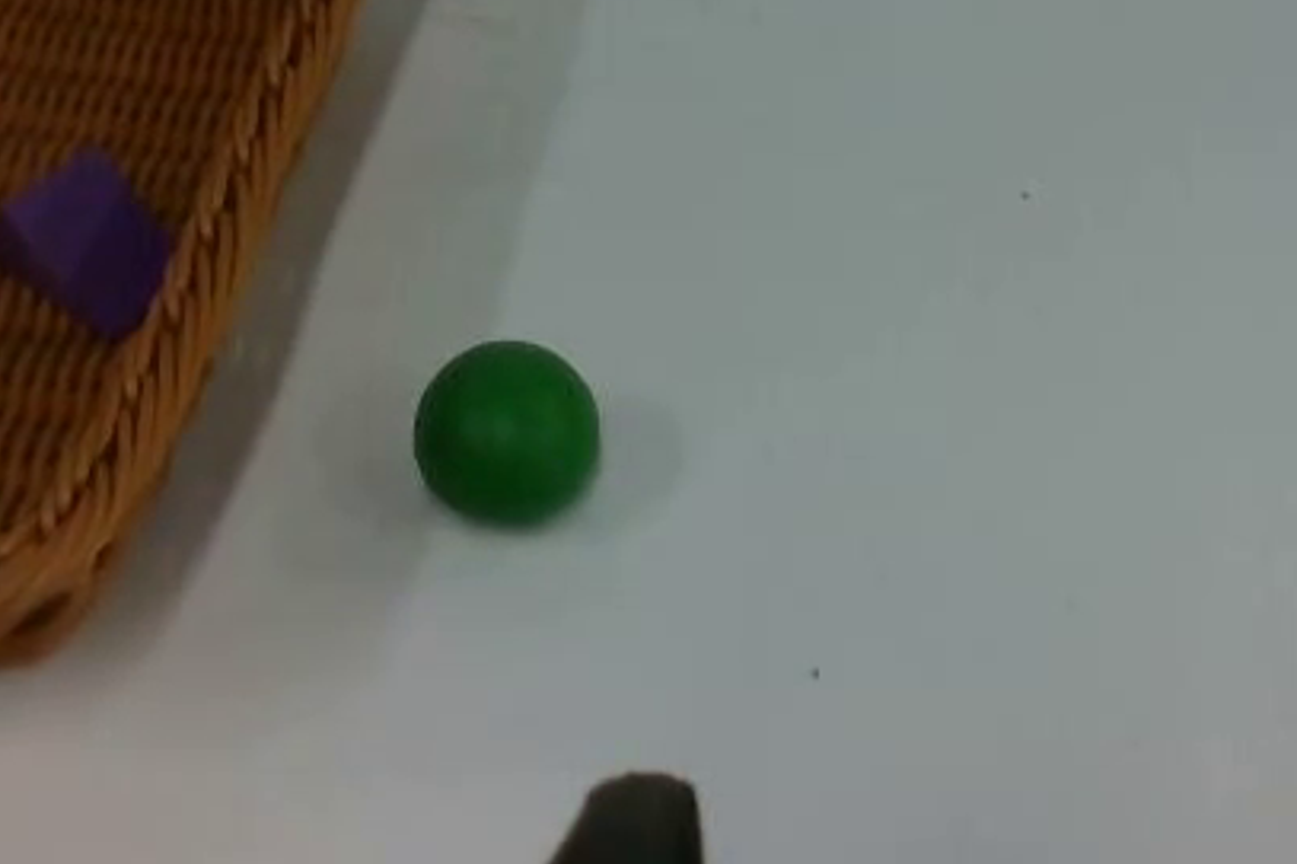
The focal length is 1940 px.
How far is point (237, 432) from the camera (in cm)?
48.4
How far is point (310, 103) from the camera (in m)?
0.509
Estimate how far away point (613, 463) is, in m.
0.479
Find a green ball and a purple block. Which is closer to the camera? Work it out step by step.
Green ball: at (508, 428), depth ≈ 44.2 cm
Purple block: at (74, 234), depth ≈ 48.8 cm
Compare the depths: 44.2 < 48.8
Closer: green ball
